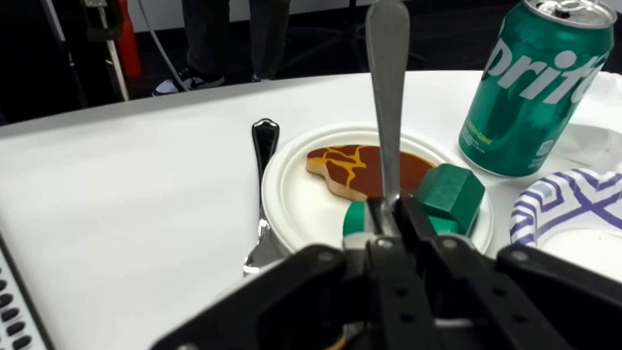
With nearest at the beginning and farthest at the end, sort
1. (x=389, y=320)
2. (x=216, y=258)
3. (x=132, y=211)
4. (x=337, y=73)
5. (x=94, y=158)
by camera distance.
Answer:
(x=389, y=320) → (x=216, y=258) → (x=132, y=211) → (x=94, y=158) → (x=337, y=73)

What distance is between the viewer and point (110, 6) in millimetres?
302

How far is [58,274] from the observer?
239 mm

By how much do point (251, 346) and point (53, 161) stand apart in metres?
0.277

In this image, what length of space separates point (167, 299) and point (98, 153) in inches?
5.41

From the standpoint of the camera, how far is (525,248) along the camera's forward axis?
12.2cm

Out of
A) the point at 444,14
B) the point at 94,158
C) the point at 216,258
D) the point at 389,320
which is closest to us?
the point at 389,320

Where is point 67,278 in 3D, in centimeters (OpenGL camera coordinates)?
(-13.6, -5.8, -23.8)

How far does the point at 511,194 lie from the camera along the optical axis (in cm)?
30.9

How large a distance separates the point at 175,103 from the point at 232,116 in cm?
5.2

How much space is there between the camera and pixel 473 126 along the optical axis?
0.316 meters

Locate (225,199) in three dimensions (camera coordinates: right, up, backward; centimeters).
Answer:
(-5.8, -1.7, -28.8)

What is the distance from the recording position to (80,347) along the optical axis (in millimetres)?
212

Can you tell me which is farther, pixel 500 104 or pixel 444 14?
pixel 444 14

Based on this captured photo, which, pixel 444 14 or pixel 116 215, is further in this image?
pixel 444 14

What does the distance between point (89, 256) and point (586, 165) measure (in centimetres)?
36.4

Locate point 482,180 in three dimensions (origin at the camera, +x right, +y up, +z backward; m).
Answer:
(0.128, -0.004, -0.318)

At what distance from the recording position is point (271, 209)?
26.8cm

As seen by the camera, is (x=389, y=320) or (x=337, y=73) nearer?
(x=389, y=320)

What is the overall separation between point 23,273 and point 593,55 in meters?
0.350

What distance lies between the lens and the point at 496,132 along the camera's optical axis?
11.85 inches

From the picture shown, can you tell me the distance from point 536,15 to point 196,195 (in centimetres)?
24.2

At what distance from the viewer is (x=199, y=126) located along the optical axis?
343mm
